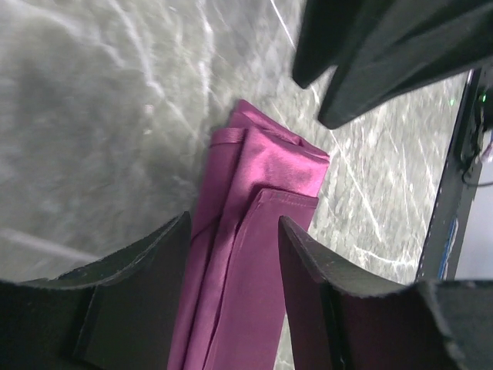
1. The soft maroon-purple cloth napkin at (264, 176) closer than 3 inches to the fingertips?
yep
